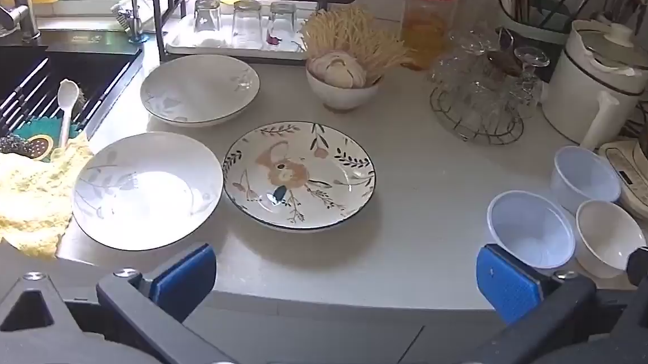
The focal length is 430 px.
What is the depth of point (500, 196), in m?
0.493
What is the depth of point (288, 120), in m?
0.623
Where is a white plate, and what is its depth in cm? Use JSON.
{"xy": [149, 189], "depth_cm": 47.6}
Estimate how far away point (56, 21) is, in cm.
78.5
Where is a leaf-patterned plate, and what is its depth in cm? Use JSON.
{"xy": [306, 176], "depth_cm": 53.0}
